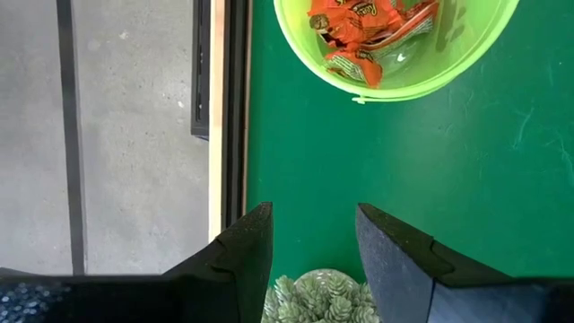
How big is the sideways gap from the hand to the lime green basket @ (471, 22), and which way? Close to 0.120 meters to the right.
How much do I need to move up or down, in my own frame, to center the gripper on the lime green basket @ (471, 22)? Offset is 0.081 meters up.
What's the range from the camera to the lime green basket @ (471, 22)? Close to 0.207 meters.
